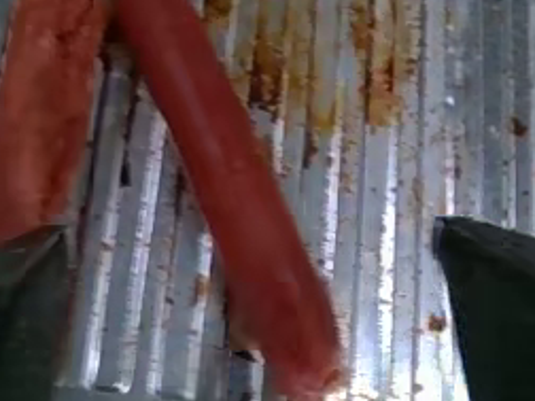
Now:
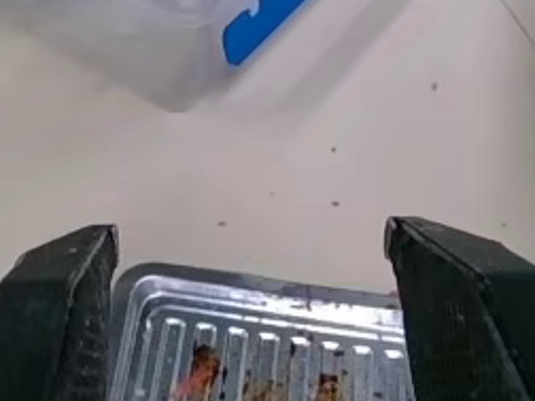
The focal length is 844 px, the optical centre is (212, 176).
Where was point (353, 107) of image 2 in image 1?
out of view
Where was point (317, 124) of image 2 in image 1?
out of view
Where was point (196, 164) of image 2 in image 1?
out of view
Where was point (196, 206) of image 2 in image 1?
out of view
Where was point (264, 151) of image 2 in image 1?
out of view
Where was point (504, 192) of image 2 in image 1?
out of view
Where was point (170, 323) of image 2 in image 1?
out of view
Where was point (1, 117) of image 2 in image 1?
out of view
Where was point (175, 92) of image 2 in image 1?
out of view
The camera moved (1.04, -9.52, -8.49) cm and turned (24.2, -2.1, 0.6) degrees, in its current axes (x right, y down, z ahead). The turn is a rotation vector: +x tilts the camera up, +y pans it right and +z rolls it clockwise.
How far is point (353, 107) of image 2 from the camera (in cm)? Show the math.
In image 1: out of view, so can't triangulate
Depth by eye ≈ 44.2 cm
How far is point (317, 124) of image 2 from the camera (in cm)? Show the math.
In image 1: out of view, so can't triangulate
Depth by eye ≈ 43.1 cm
